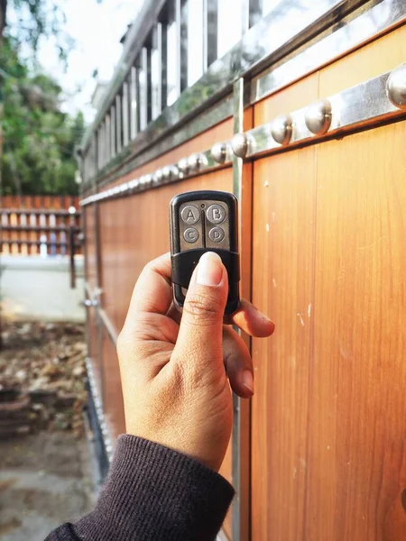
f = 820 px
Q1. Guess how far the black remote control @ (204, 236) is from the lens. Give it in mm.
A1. 405

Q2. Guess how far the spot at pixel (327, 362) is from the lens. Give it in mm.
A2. 441

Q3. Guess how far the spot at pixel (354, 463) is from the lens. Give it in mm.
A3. 421

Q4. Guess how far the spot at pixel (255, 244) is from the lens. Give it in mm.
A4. 536

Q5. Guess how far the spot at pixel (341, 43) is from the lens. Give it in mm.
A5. 403

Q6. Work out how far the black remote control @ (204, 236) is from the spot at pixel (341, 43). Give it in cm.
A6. 11.6

